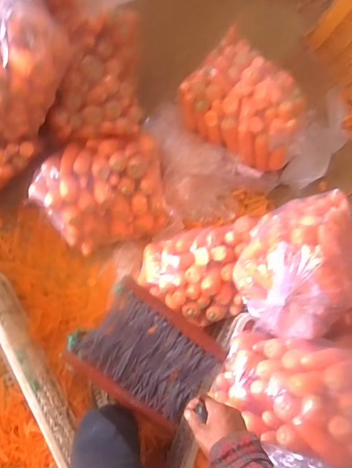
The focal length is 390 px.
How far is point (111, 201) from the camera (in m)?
1.004
